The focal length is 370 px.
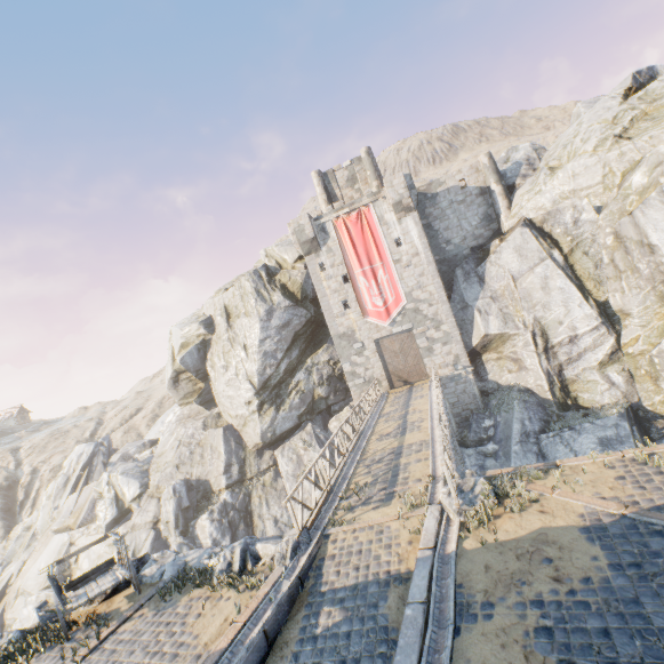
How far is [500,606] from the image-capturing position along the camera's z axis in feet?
19.1

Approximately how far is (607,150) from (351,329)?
1961cm

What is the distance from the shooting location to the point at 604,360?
20.4m

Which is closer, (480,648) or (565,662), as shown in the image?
(565,662)

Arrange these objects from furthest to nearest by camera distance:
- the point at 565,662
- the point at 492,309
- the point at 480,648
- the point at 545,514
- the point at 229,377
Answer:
the point at 229,377, the point at 492,309, the point at 545,514, the point at 480,648, the point at 565,662

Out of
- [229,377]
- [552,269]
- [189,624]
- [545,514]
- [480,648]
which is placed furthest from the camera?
[229,377]

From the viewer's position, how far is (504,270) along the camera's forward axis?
2559 cm

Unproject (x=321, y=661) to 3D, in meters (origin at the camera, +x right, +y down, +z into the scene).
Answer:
(-0.18, 5.99, 6.65)

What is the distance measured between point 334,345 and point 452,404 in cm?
1016

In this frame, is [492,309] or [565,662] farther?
[492,309]

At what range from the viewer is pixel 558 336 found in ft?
73.2

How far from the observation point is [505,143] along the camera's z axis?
71.1 meters

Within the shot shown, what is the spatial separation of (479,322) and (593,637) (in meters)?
22.4

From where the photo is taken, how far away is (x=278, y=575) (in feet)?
28.1

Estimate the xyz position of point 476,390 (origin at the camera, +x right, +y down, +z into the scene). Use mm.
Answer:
(10223, 4137, 25663)

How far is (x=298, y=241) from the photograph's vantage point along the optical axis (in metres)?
28.0

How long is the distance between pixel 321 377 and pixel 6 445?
63.5 meters

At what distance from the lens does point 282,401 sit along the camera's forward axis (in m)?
29.6

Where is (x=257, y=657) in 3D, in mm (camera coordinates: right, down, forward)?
(-1392, 6120, 6901)

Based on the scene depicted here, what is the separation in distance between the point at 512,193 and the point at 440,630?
28974 millimetres

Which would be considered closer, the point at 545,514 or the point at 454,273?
the point at 545,514

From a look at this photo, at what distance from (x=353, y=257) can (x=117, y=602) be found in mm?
22720

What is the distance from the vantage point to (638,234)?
741 inches
